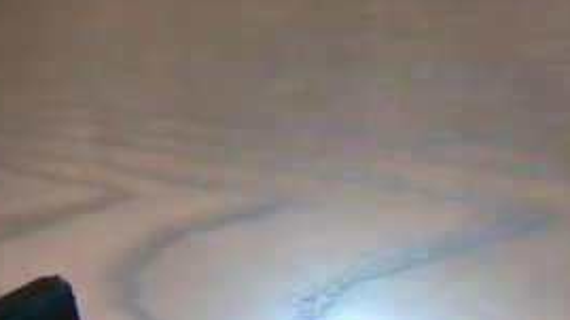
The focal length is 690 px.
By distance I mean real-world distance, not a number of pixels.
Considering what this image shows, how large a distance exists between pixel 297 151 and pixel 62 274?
0.14m

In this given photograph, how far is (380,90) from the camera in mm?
291

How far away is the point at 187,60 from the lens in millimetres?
334

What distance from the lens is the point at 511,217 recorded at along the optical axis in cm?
26.6

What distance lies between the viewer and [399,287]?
0.29 meters

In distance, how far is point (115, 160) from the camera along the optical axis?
0.35 metres

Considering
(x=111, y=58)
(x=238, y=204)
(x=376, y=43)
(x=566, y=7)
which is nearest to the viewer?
(x=566, y=7)

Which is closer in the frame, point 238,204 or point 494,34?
point 494,34

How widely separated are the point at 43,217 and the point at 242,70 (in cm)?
12.8

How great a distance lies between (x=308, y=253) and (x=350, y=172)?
39 millimetres

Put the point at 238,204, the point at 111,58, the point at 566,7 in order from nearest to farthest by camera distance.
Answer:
1. the point at 566,7
2. the point at 238,204
3. the point at 111,58

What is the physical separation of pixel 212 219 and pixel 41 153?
10.3cm

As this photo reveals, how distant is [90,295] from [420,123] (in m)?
0.18

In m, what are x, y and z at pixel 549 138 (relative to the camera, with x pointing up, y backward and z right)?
(0.008, -0.259, 0.104)

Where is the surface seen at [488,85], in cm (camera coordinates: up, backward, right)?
(3.0, -27.1, 8.3)

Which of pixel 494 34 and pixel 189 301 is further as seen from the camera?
pixel 189 301

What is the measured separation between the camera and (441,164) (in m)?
0.28

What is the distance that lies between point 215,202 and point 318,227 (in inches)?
2.05

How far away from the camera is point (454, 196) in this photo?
0.28 metres

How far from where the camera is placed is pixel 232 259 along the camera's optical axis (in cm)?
32.1

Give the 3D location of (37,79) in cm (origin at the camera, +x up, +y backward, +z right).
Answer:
(4.2, -37.3, -12.4)

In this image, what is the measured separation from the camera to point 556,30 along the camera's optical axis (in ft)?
0.85

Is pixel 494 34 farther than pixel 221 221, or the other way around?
pixel 221 221
